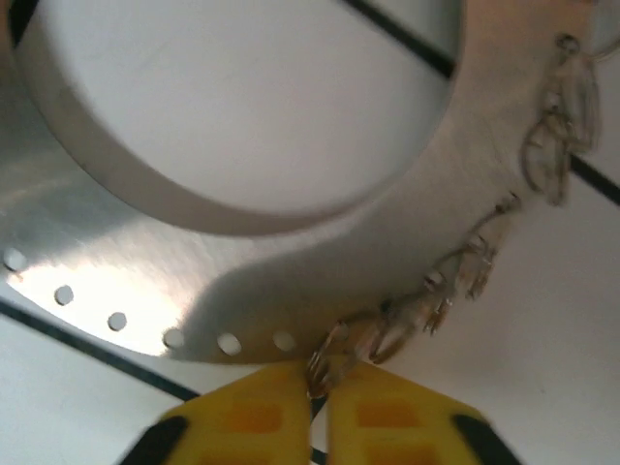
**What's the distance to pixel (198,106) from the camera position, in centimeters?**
8.3 centimeters

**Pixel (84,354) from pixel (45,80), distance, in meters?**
0.062 meters

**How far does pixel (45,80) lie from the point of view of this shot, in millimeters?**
79 millimeters

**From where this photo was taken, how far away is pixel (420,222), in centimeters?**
9.2 centimeters

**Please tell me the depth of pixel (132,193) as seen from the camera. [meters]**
0.086 meters

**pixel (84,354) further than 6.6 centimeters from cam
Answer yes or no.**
yes

